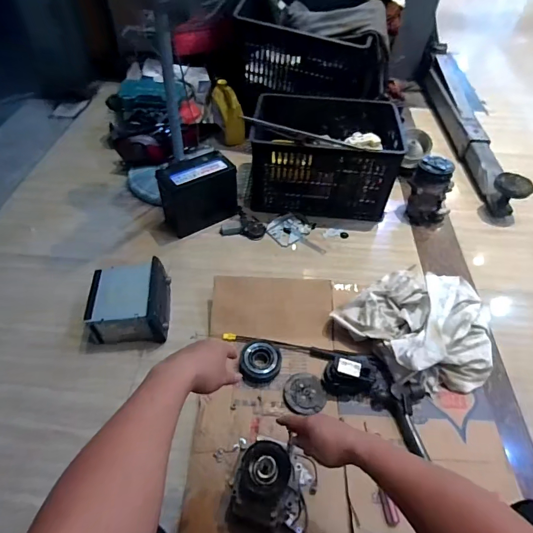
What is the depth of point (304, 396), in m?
0.902
